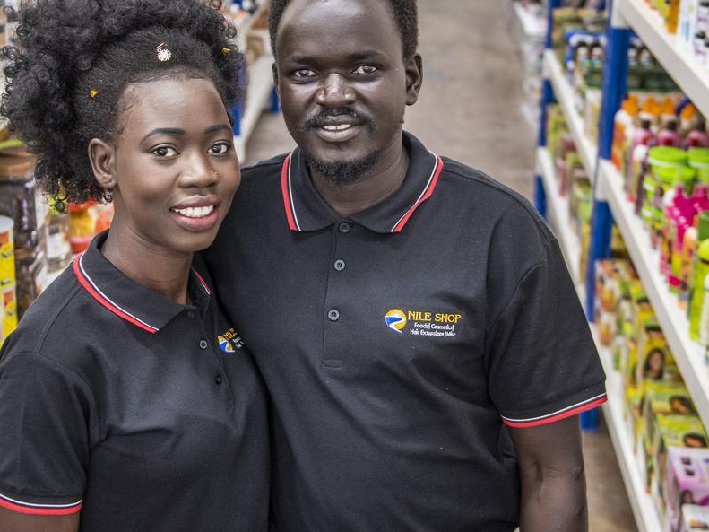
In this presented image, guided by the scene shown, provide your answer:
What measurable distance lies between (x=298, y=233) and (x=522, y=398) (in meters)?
0.40

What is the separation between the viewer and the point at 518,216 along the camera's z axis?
1.73 metres

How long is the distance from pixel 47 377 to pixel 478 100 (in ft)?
22.8

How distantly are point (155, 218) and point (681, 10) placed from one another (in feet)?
6.93

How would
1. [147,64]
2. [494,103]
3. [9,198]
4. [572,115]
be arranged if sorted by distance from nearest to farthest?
[147,64] < [9,198] < [572,115] < [494,103]

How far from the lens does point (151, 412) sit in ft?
5.20

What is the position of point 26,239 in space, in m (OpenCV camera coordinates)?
(-0.80, -0.07, 2.94)

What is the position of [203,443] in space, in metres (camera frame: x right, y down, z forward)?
(-0.20, 0.24, 1.62)

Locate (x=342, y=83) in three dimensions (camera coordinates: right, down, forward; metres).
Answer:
(-0.02, -0.25, 1.69)

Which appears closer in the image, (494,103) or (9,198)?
(9,198)

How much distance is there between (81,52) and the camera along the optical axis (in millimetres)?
1685

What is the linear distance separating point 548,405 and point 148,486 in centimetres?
57

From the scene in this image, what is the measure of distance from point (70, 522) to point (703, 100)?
6.04 feet

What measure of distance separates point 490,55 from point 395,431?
804cm

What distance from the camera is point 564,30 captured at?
5.80 m

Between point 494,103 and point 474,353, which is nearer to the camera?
point 474,353

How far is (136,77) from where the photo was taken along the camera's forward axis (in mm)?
1635

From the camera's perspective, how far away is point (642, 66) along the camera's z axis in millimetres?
4584

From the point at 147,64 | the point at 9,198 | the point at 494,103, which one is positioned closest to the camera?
the point at 147,64

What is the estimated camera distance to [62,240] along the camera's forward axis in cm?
323

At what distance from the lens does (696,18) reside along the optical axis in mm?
3097

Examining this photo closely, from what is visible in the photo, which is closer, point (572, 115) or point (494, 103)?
point (572, 115)

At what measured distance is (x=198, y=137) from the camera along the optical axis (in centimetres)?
162
